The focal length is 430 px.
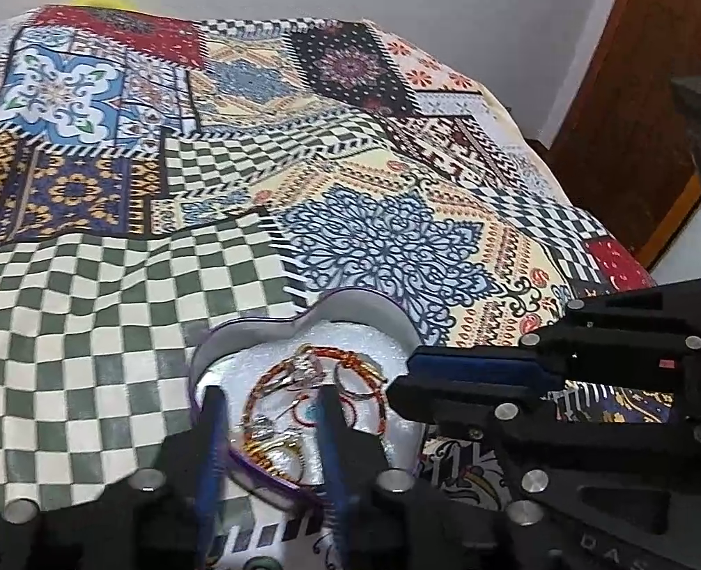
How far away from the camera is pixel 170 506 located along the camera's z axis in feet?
0.230

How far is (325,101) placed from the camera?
463 millimetres

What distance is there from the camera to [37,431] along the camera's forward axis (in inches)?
5.39

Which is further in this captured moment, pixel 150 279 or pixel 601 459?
pixel 150 279

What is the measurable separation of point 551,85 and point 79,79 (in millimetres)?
2137

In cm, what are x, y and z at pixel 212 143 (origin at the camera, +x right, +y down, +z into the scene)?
(-12.8, -13.7, 37.8)

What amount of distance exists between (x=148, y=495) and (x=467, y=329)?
185 millimetres

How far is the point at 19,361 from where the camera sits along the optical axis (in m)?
0.150

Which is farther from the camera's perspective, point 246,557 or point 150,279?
point 150,279

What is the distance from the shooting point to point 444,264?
0.257 meters

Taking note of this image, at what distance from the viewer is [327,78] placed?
57.5cm

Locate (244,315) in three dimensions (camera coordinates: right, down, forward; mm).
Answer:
(-52, 15, 205)

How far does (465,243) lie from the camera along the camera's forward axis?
270 millimetres

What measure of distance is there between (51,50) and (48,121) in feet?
0.354

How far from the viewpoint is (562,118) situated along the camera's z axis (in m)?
1.907

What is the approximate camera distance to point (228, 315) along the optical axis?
0.668 feet

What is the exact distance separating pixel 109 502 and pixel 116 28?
58.5 cm

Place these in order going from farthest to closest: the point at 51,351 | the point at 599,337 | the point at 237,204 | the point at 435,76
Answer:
the point at 435,76 → the point at 237,204 → the point at 51,351 → the point at 599,337

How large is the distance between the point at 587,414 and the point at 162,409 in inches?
8.13

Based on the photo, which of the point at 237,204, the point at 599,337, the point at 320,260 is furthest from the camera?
the point at 237,204

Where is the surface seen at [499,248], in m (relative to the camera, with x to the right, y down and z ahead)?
(0.095, -0.023, 0.259)

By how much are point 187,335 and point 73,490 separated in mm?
91

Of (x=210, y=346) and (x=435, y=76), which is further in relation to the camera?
(x=435, y=76)
